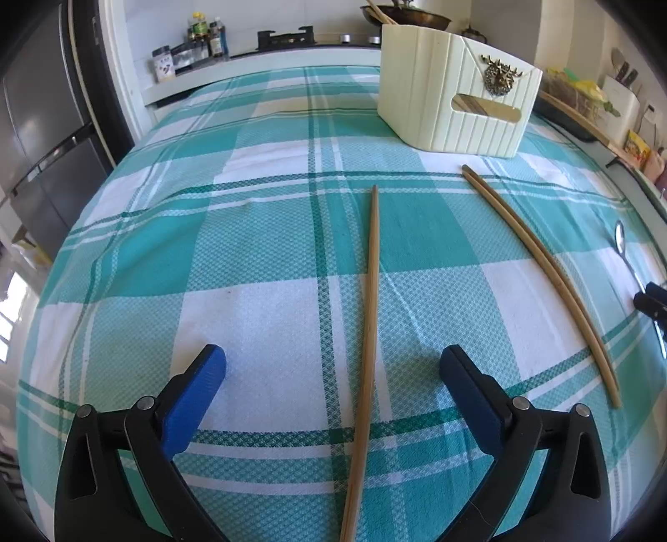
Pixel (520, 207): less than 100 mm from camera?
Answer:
no
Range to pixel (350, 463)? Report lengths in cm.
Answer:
Approximately 8.3 cm.
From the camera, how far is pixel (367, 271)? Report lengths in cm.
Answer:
13.6 cm from the camera.
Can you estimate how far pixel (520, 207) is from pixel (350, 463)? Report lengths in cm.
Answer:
The distance is about 22.5 cm.
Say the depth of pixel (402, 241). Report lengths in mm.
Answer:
Somewhere near 149 mm.
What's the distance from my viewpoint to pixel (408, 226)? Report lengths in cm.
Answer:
It's about 15.7 cm away.
